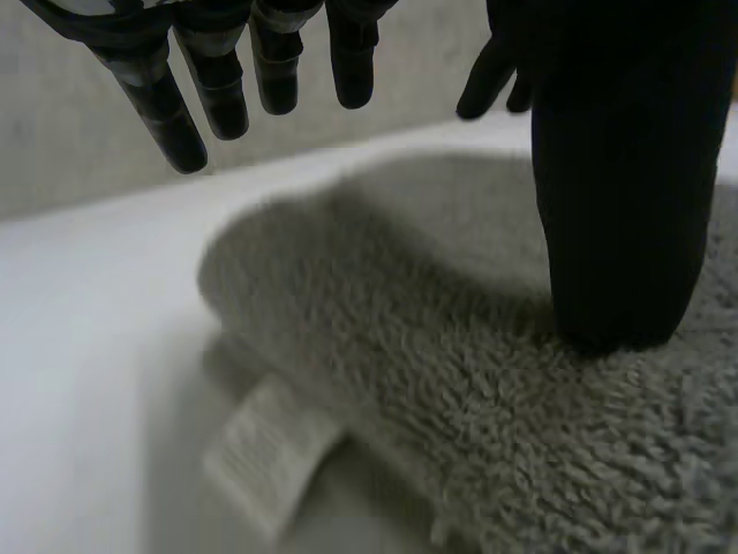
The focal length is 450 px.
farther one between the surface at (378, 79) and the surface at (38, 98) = the surface at (378, 79)
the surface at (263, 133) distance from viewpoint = 66 cm
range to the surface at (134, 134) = 58 cm
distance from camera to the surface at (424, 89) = 76 cm
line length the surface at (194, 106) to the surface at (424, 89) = 37 cm
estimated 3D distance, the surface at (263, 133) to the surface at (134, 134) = 17 cm
